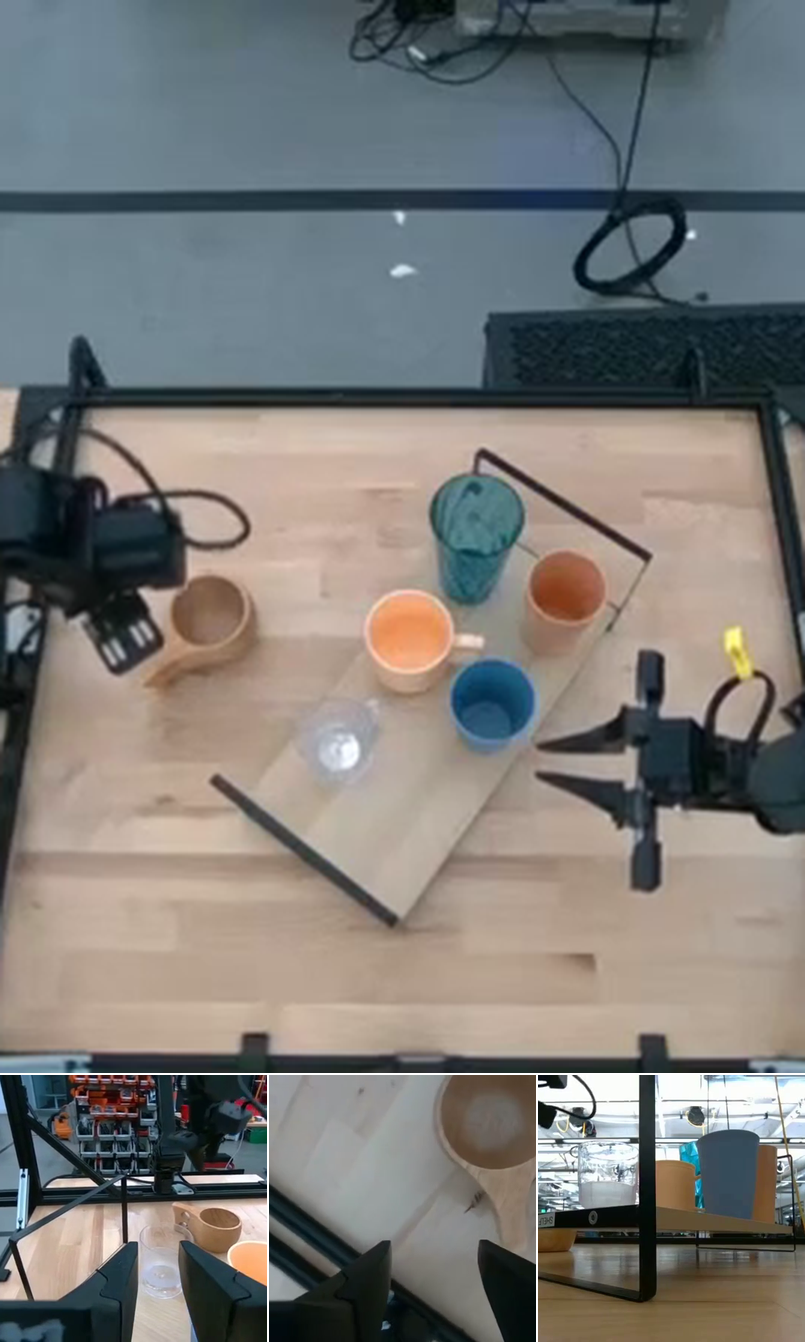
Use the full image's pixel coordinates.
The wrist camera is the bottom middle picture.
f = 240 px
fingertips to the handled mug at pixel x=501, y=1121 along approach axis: 0.129 m.
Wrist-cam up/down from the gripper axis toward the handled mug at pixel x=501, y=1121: Up.
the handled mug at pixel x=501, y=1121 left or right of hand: Right.
